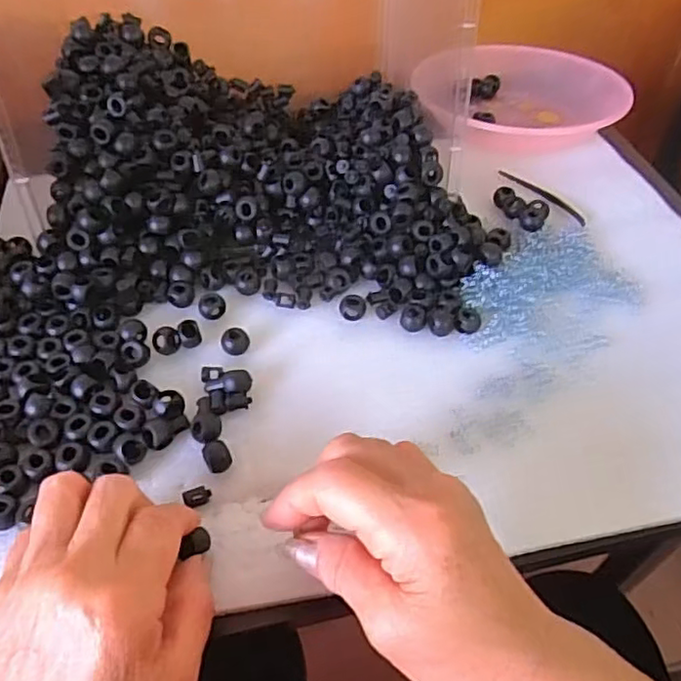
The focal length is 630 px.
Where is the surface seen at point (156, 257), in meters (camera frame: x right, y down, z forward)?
(-0.127, -0.057, 0.431)

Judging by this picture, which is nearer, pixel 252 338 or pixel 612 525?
pixel 612 525

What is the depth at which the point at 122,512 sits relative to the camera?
27.1cm

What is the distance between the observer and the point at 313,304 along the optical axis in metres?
0.42

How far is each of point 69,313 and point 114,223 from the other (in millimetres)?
69

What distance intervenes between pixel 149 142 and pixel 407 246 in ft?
0.63

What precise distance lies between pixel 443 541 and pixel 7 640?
0.17 metres

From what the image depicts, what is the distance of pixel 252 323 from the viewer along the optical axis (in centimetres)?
41.4

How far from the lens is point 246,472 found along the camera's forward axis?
1.142 feet

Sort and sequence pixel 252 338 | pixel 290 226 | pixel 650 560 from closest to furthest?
pixel 252 338, pixel 290 226, pixel 650 560

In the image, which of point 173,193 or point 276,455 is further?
point 173,193

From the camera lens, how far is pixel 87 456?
13.45 inches

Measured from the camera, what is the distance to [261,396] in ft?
1.23

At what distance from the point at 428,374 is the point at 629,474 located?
0.408ft

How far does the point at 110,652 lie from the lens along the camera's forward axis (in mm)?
224

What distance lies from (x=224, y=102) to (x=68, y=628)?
0.41 meters

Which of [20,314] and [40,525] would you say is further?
[20,314]

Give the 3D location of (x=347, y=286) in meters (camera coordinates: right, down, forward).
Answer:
(0.005, -0.037, 0.431)

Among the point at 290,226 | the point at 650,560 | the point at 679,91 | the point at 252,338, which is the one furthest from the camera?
the point at 679,91

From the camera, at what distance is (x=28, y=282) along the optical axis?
40.0 centimetres

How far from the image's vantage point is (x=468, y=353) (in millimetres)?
398

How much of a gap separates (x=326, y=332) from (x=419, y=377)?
0.07 m

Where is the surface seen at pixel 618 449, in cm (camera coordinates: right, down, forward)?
(15.3, 6.0, 34.5)
